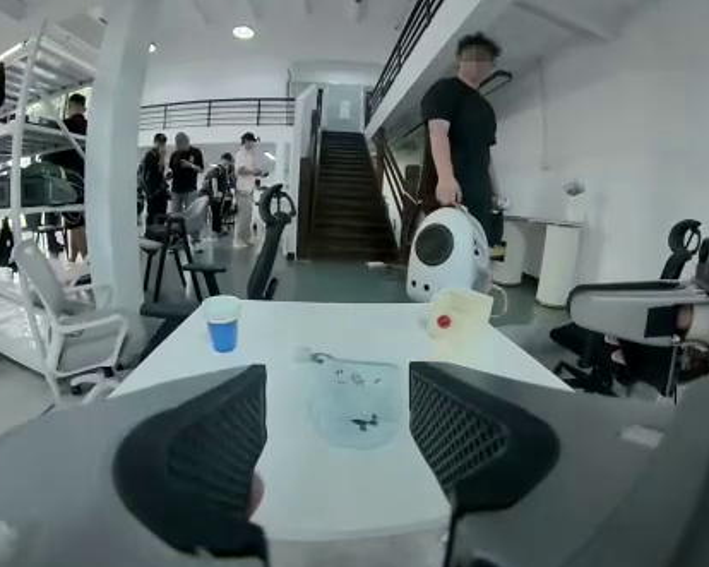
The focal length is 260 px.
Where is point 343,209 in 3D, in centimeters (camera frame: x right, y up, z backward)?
(-17.2, 118.2, -401.9)

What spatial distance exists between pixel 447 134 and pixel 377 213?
2.999 meters

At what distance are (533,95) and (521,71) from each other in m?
0.407

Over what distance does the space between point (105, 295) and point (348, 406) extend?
1668mm

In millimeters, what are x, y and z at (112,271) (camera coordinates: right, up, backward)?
(-1361, 14, -1118)

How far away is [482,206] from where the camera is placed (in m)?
1.213

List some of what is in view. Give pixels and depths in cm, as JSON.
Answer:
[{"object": "person", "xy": [461, 143], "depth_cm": 114.9}]

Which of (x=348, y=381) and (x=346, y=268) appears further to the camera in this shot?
(x=346, y=268)

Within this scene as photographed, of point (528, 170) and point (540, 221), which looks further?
point (528, 170)

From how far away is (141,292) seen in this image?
4.577 feet

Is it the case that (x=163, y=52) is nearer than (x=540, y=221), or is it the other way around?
(x=540, y=221)

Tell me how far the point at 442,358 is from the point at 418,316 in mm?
209

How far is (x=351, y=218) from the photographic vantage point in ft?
12.873

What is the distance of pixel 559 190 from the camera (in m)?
2.164

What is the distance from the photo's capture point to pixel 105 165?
0.928 metres

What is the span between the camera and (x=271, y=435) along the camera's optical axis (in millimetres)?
323

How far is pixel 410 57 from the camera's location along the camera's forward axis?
253.8 centimetres

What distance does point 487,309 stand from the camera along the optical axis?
1.902ft
